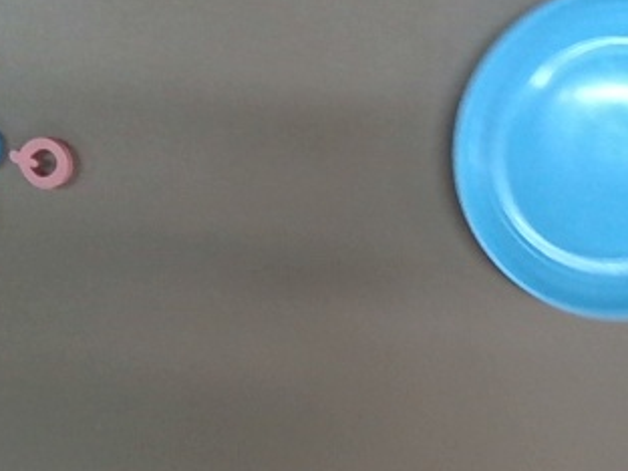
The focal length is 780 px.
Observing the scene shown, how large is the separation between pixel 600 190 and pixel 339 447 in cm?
24.5

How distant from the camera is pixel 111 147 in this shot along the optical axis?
0.524 meters

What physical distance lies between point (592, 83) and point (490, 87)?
0.206 feet

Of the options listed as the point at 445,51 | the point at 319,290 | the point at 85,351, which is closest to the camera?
the point at 445,51

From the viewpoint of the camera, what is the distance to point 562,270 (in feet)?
1.532

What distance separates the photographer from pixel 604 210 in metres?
0.461

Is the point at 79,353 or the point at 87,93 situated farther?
the point at 79,353

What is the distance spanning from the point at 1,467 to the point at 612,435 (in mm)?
429

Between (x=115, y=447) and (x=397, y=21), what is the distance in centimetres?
34.9

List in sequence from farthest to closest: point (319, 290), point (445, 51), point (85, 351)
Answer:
point (85, 351), point (319, 290), point (445, 51)

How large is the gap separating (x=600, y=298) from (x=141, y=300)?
0.300 meters

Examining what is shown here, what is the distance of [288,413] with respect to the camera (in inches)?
21.08

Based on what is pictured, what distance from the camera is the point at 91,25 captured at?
20.09 inches

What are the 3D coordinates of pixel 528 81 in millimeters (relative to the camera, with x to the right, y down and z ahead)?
(128, -92, 454)

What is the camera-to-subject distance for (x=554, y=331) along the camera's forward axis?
488mm

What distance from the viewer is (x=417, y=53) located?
47.2cm

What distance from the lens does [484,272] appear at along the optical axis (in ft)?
1.606

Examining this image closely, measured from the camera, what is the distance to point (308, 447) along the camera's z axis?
21.17 inches

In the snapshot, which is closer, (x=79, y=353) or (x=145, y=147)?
(x=145, y=147)

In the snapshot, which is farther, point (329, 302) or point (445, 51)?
point (329, 302)

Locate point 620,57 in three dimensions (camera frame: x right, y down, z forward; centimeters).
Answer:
(18.2, -10.6, 44.3)

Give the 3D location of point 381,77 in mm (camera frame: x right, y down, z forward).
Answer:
(42, -97, 479)

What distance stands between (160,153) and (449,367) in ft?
0.764
